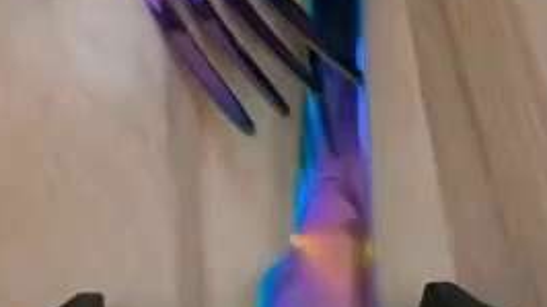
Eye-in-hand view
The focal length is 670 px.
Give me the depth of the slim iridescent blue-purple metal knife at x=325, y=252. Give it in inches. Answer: Approximately 4.3 inches.
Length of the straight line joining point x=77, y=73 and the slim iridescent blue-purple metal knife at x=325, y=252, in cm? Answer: Approximately 5.6 centimetres.
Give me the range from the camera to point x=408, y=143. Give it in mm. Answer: Approximately 118 millimetres.
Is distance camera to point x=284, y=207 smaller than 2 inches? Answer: No.
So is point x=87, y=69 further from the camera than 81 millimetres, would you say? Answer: Yes.
